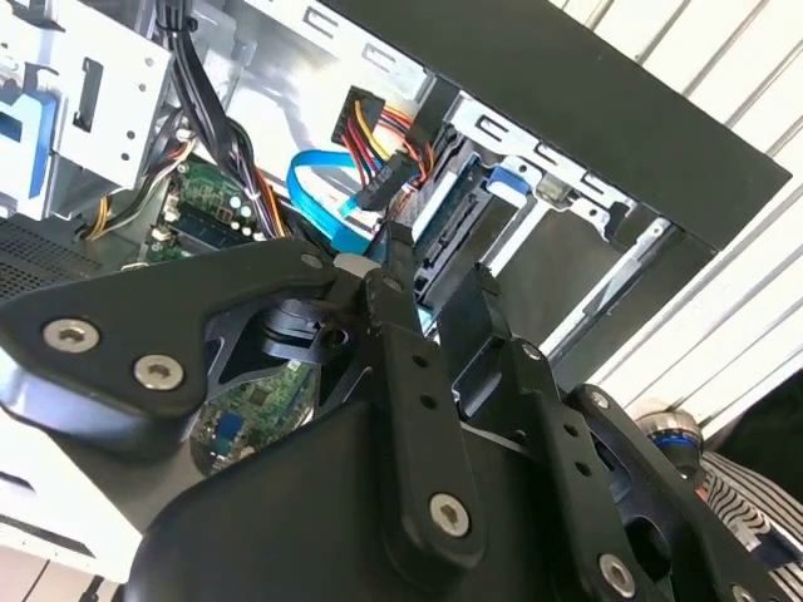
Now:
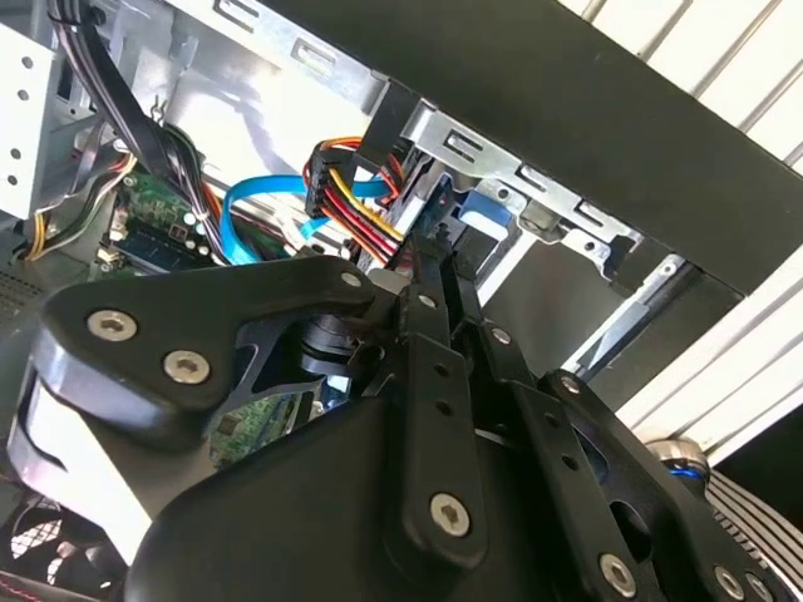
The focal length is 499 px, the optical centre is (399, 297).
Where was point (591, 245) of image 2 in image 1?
[594, 211]
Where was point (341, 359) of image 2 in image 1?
moved
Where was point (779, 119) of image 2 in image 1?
[762, 114]
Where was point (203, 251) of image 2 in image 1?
[246, 232]
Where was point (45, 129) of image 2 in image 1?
[155, 115]
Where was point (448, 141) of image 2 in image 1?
[481, 124]
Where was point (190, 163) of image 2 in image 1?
[245, 150]
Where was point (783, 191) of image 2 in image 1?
[746, 164]
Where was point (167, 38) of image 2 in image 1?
[230, 42]
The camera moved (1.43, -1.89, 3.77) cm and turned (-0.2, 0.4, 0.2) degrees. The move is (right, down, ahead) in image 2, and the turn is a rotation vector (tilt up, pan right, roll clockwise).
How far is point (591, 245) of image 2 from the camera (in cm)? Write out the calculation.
Match in image 1: (594, 211)
Lens distortion: small
Without the rotation = (594, 211) rotated by (0.2, -0.4, -0.2) degrees = (590, 209)
Shift in y = 209 - 245 = -36 px
Pixels from centre = 209 - 297 = -88 px
Depth = (focal length * move down - pixels from centre * move ahead) / shift = (499 * (-1.89) - (-88) * 3.77) / (-36) = (-943.11 - (-331.76)) / (-36) = -611.35 / (-36) = 17.0 cm
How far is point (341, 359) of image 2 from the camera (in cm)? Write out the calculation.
Match in image 1: it moved, so can't triangulate
Depth ~ 11.5 cm
